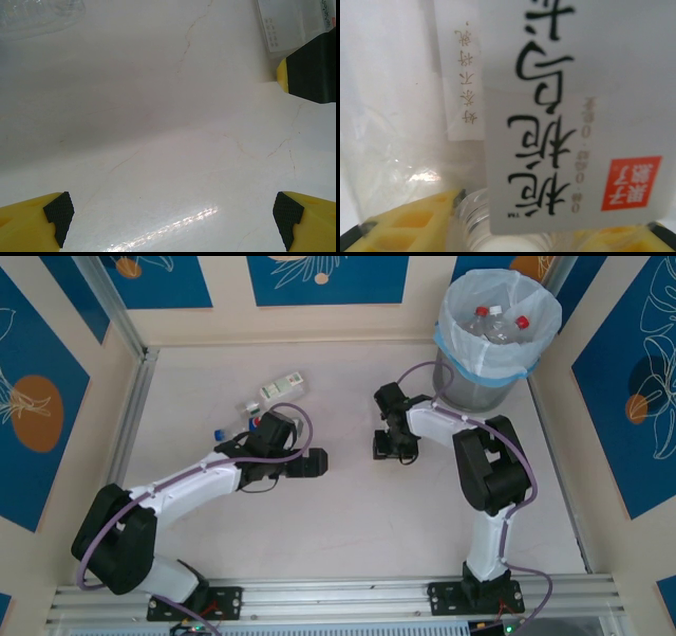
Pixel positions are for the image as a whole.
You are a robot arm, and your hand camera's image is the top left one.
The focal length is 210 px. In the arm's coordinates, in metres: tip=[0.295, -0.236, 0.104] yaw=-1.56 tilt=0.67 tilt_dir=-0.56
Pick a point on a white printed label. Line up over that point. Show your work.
White printed label: pixel (291, 24)
Going straight down, the gripper lands at: (130, 177)
Offset right in the image ≈ 0.200 m
Offset up in the image ≈ 0.177 m
Image right, in the arm's axes = (cos(yaw), sin(yaw)) = (cos(-1.56), sin(-1.56)) = (0.011, -1.000)
Image up, in the arm's axes = (-sin(yaw), cos(yaw)) = (1.000, 0.011)
Move = offset right * image right + offset up * image up = 0.200 * (0.011, -1.000) + 0.177 * (1.000, 0.011) = (0.179, -0.198) m
Goal = tip + move = (0.295, -0.236) + (0.179, -0.198) = (0.474, -0.434) m
Length of the move = sqrt(0.179^2 + (-0.198)^2) = 0.267 m
Lined up to begin with (within 0.02 m)? 0.267 >= 0.02, so no
